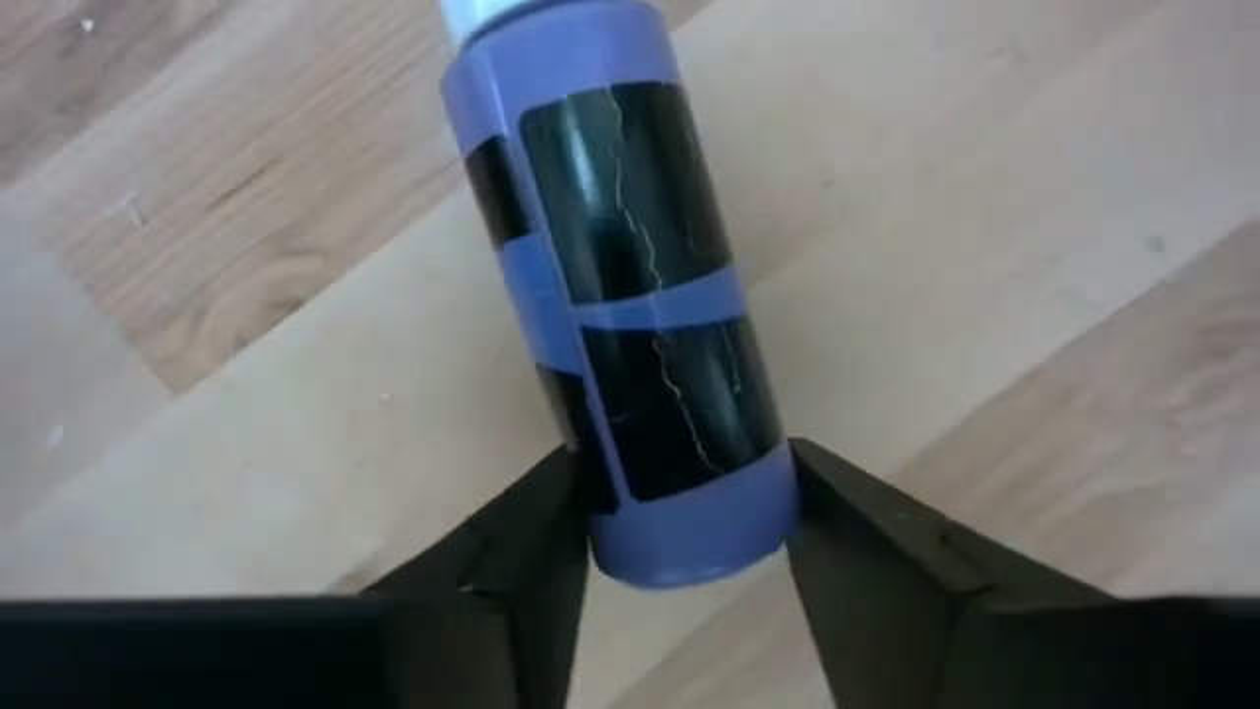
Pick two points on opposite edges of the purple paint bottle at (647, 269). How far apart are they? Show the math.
Physical span ≈ 3.1 cm
Opposite edges: (516, 308), (727, 246)
Apparent span = √((727 - 516)² + (308 - 246)²) = 220 px
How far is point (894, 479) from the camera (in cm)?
12.2
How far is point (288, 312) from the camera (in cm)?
11.2
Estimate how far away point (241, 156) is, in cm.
10.8
